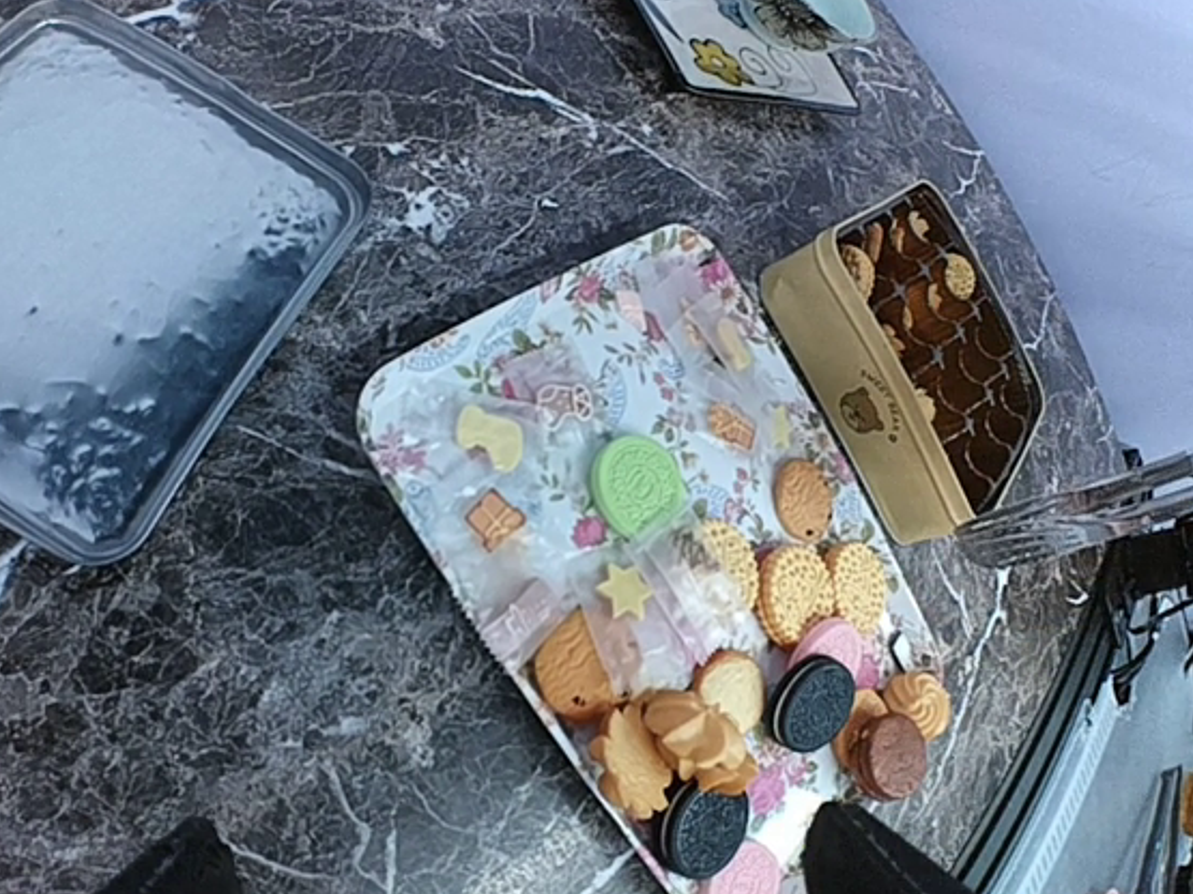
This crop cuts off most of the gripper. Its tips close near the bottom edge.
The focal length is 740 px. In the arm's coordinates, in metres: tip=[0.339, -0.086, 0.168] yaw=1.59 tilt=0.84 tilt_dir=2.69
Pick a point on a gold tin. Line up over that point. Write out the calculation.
Gold tin: pixel (863, 349)
Where the gripper would land: (309, 763)
Error right in the picture ≈ 0.253 m
Error up in the picture ≈ 0.184 m
Picture right, in the arm's axes = (cos(yaw), sin(yaw)) = (cos(1.59), sin(1.59)) = (-0.019, 1.000)
Picture up, in the arm's axes = (-sin(yaw), cos(yaw)) = (-1.000, -0.019)
Move = error right × picture right + error up × picture up = 0.253 × (-0.019, 1.000) + 0.184 × (-1.000, -0.019) = (-0.189, 0.250) m
New position = tip + move = (0.339, -0.086) + (-0.189, 0.250) = (0.150, 0.164) m
Length of the move = √((-0.189)² + 0.250²) = 0.313 m
Lined up before moving (within 0.02 m)? 0.313 ≥ 0.02, so no
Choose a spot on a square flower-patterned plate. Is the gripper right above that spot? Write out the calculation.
Square flower-patterned plate: pixel (585, 310)
Where the gripper would land: (309, 763)
Error right in the picture ≈ 0.108 m
Error up in the picture ≈ 0.186 m
Picture right, in the arm's axes = (cos(yaw), sin(yaw)) = (cos(1.59), sin(1.59)) = (-0.019, 1.000)
Picture up, in the arm's axes = (-sin(yaw), cos(yaw)) = (-1.000, -0.019)
Move = error right × picture right + error up × picture up = 0.108 × (-0.019, 1.000) + 0.186 × (-1.000, -0.019) = (-0.188, 0.104) m
New position = tip + move = (0.339, -0.086) + (-0.188, 0.104) = (0.151, 0.018) m
Length of the move = √((-0.188)² + 0.104²) = 0.215 m
Lined up (within 0.02 m)? 0.215 ≥ 0.02, so no
